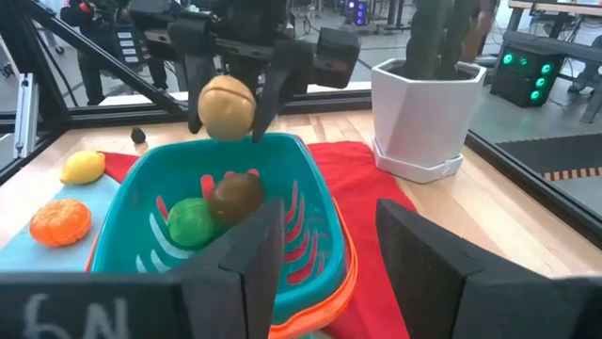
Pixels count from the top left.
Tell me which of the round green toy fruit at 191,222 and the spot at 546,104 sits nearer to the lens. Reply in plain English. Comparing the round green toy fruit at 191,222 with the spot at 546,104, the nearer to the camera is the round green toy fruit at 191,222.
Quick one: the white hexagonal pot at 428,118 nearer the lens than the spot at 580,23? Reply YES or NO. YES
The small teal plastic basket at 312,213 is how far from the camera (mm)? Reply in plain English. Relative to the camera, the small teal plastic basket at 312,213 sits at a depth of 273 mm.
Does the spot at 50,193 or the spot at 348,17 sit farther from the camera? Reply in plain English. Of the spot at 50,193 and the spot at 348,17, the more remote from the camera is the spot at 348,17.
